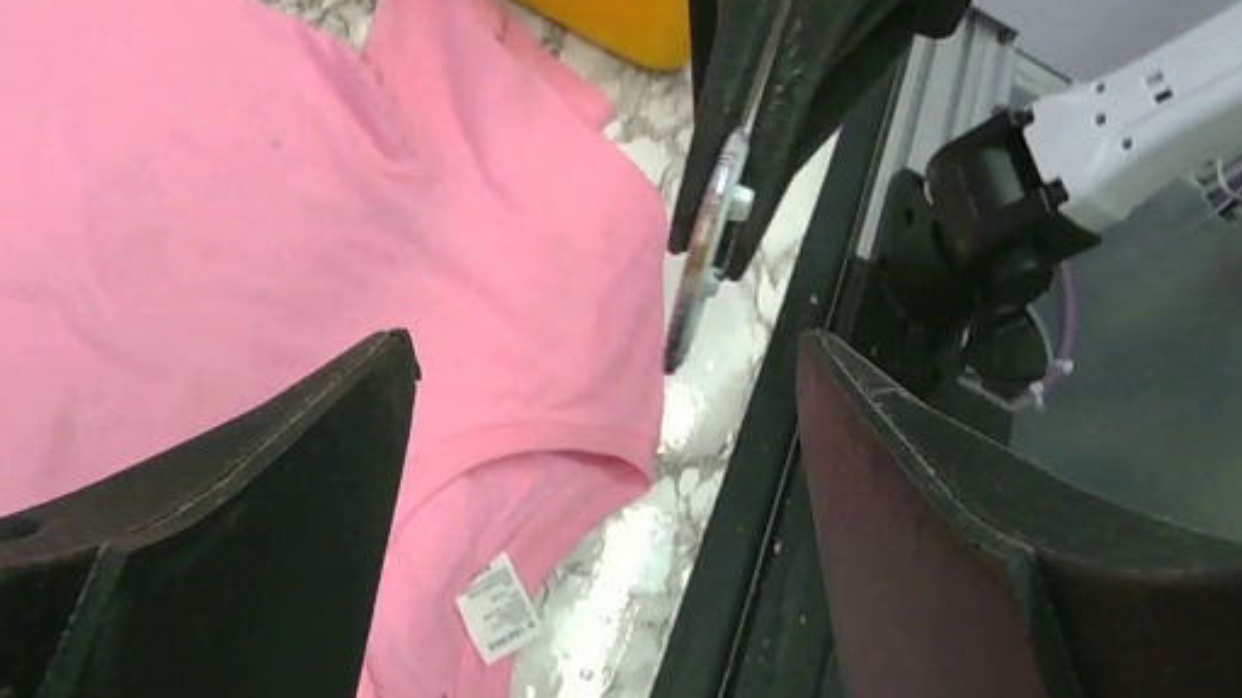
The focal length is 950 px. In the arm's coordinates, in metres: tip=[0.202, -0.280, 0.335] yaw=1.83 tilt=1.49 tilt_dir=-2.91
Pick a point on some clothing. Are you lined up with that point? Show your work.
Clothing: pixel (146, 195)
Going straight down, the gripper lands at: (378, 688)
Gap right in the picture: about -0.146 m
Gap up in the picture: about 0.214 m
Picture right, in the arm's axes = (cos(yaw), sin(yaw)) = (cos(1.83), sin(1.83)) = (-0.256, 0.967)
Picture up, in the arm's axes = (-sin(yaw), cos(yaw)) = (-0.967, -0.256)
Move = gap right * picture right + gap up * picture up = -0.146 * (-0.256, 0.967) + 0.214 * (-0.967, -0.256) = (-0.170, -0.196) m
Target = tip + move = (0.202, -0.280) + (-0.170, -0.196) = (0.032, -0.476) m
Length of the move = sqrt((-0.170)^2 + (-0.196)^2) = 0.259 m
Lined up (within 0.02 m)? 0.259 >= 0.02, so no
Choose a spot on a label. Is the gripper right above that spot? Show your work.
Label: pixel (498, 609)
Going straight down, the gripper lands at: (378, 688)
Gap right in the picture: about 0.047 m
Gap up in the picture: about 0.034 m
Picture right, in the arm's axes = (cos(yaw), sin(yaw)) = (cos(1.83), sin(1.83)) = (-0.256, 0.967)
Picture up, in the arm's axes = (-sin(yaw), cos(yaw)) = (-0.967, -0.256)
Move = gap right * picture right + gap up * picture up = 0.047 * (-0.256, 0.967) + 0.034 * (-0.967, -0.256) = (-0.045, 0.037) m
Target = tip + move = (0.202, -0.280) + (-0.045, 0.037) = (0.157, -0.243) m
Length of the move = sqrt((-0.045)^2 + 0.037^2) = 0.058 m
Lined up (within 0.02 m)? 0.058 >= 0.02, so no
